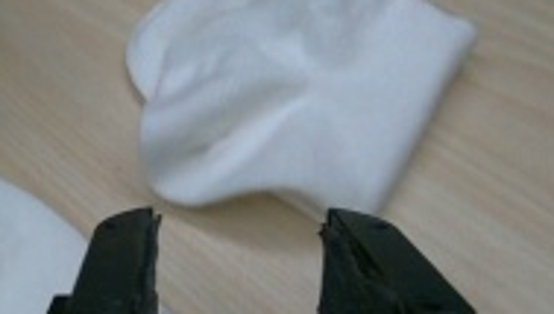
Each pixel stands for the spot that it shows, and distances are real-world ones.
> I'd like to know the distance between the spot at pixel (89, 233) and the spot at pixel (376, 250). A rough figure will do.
110 mm
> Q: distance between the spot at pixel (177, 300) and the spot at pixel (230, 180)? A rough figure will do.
36 mm
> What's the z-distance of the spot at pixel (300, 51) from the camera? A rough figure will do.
196 mm
